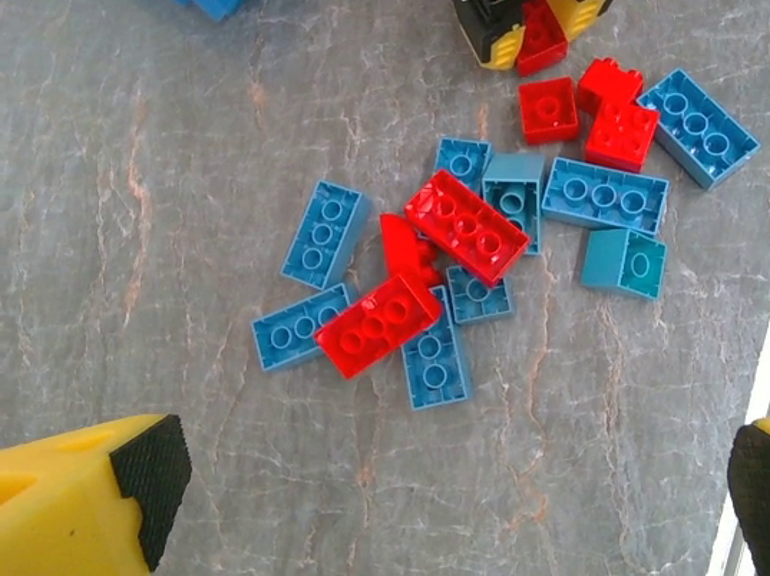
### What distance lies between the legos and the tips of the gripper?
8.4 inches.

